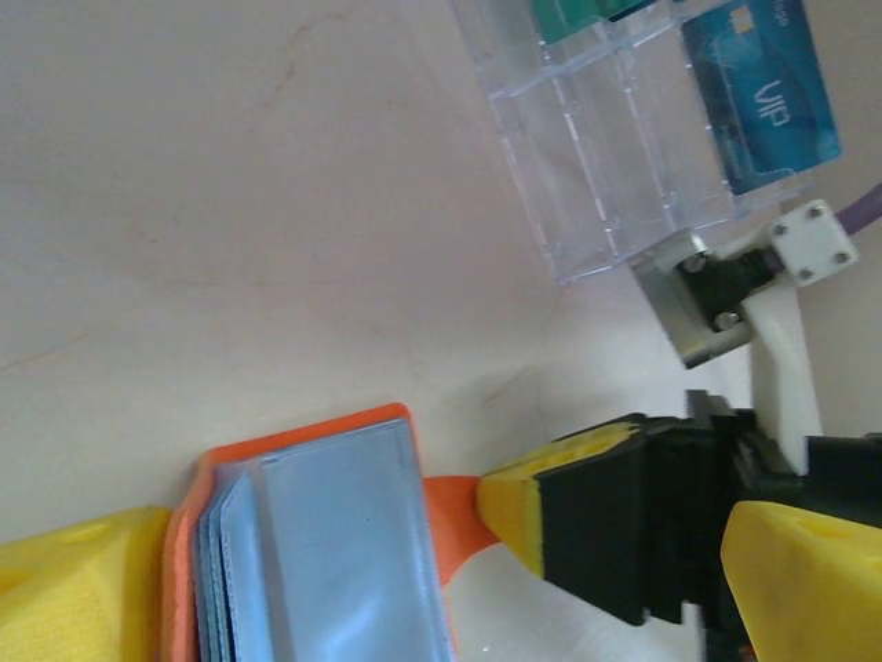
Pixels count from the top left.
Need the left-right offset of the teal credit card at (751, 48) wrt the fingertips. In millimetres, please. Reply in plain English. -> Something like 147 mm right.
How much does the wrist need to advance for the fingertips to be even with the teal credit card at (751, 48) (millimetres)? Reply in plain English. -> 225 mm in the pointing direction.
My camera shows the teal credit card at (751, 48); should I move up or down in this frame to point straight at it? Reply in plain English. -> Move up in the image.
